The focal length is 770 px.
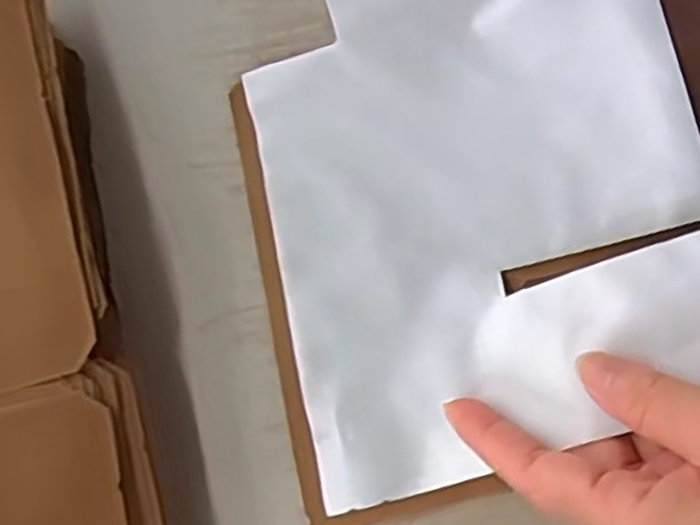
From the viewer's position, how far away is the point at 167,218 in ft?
1.141

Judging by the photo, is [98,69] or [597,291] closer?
[597,291]

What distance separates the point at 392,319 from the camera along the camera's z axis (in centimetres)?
31.2

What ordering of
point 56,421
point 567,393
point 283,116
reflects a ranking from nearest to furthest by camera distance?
point 567,393 → point 56,421 → point 283,116

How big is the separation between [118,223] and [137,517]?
121mm

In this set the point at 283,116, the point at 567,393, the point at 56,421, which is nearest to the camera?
the point at 567,393

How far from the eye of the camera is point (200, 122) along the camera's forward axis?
1.160ft

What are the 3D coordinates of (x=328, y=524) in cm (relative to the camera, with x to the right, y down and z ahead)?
(-0.5, 9.7, 30.4)

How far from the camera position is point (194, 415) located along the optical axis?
327 mm

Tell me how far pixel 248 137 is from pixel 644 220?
17.2 cm

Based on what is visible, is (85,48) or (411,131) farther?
(85,48)

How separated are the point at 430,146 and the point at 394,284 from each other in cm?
5.9

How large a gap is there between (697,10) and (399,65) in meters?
0.140

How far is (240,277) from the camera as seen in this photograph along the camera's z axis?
1.091 feet

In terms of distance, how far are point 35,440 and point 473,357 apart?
15.6 centimetres

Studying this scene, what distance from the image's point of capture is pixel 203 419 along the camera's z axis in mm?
326

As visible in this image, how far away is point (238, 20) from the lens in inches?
14.09

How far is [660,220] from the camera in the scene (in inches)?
11.37

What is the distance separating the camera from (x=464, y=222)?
313 mm

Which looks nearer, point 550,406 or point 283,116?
point 550,406

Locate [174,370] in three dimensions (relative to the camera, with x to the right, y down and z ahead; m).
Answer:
(-0.066, 0.041, 0.331)

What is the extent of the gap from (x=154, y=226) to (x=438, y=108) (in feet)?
0.426

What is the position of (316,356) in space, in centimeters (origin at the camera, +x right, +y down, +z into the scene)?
(-1.1, 3.6, 31.6)
